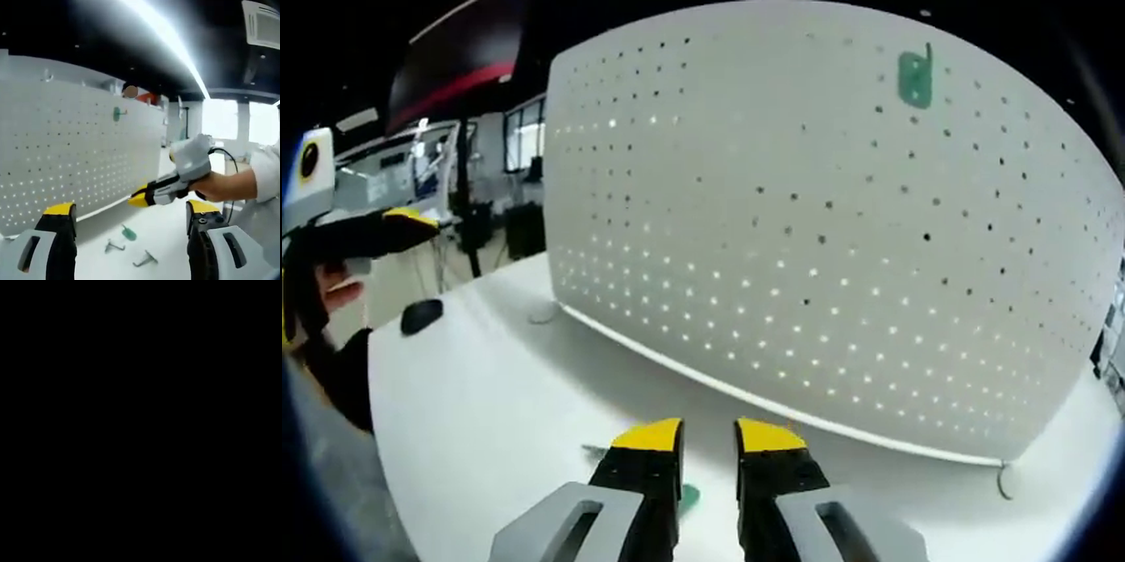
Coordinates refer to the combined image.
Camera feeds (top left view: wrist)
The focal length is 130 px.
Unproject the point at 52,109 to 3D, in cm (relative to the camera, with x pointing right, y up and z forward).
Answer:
(-18.7, 6.9, 22.4)

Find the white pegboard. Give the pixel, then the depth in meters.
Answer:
[56,153], 0.242 meters

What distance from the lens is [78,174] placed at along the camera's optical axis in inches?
11.55

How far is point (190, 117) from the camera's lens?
5.126 meters

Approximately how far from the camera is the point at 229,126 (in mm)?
4333

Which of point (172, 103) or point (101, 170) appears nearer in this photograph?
point (101, 170)

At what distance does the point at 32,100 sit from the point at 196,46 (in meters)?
3.100

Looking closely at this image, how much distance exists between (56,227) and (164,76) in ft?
14.010

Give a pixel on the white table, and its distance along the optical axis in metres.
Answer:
(176, 224), 0.313 metres

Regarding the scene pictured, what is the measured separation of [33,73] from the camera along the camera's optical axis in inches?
65.95

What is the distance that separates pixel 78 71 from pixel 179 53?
232.3 centimetres

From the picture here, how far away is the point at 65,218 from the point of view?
0.226ft

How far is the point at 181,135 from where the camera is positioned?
2213mm

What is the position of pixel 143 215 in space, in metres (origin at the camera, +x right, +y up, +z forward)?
(0.014, -0.244, 0.365)

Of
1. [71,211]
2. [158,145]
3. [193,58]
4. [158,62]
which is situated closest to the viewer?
[71,211]

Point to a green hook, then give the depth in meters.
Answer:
(127, 232), 0.269 meters

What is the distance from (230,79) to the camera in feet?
9.952

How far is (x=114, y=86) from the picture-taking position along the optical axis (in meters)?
2.765

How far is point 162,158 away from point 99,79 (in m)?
2.819

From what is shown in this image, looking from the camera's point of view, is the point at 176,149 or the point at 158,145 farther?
the point at 158,145
